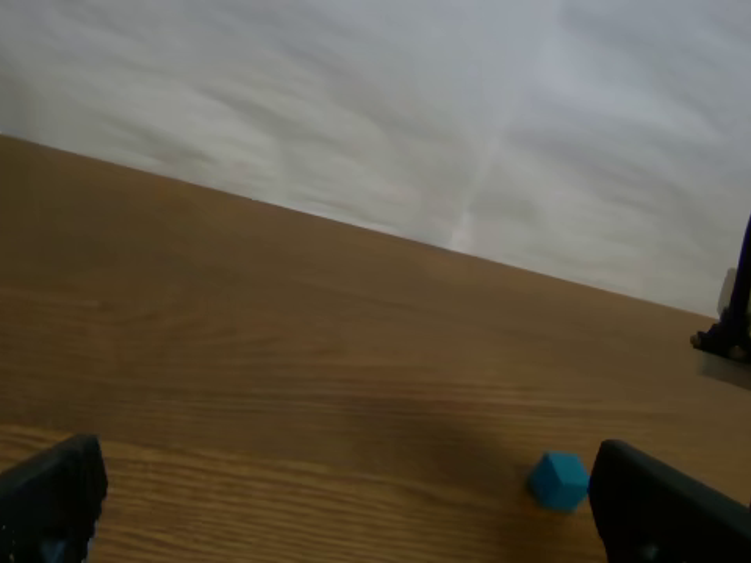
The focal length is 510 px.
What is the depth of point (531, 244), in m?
0.69
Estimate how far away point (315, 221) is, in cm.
62.5
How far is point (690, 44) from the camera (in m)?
0.56
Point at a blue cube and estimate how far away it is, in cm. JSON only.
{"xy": [557, 479], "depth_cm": 33.6}
